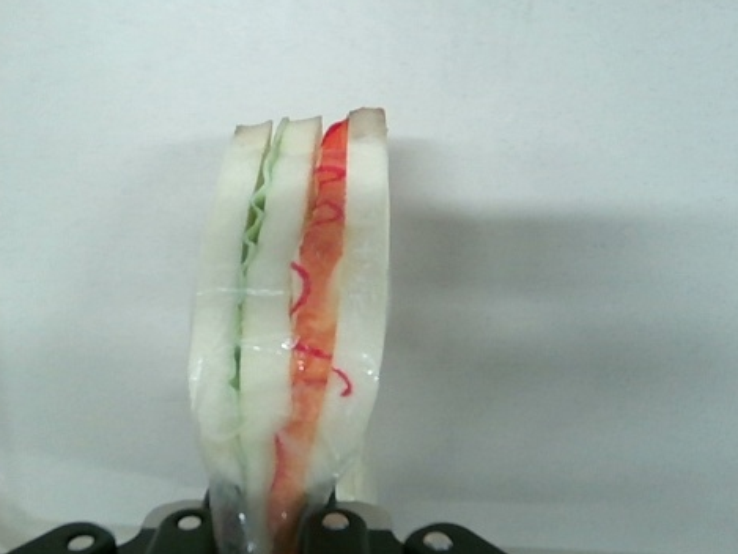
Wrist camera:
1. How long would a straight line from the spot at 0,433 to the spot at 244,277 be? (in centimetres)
The Euclidean distance from the spot at 0,433 to the spot at 244,277 measures 20.2 cm.
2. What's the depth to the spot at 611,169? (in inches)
From the lens, the spot at 611,169 is about 9.3 in away.
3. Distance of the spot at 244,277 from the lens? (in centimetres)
From the viewpoint of this photo, the spot at 244,277 is 13.9 cm away.
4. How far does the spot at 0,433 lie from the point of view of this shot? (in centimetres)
The z-distance from the camera to the spot at 0,433 is 26.6 cm.
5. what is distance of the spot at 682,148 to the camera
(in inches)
The camera sees the spot at 682,148 at a depth of 9.2 in.
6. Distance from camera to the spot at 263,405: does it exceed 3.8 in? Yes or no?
yes
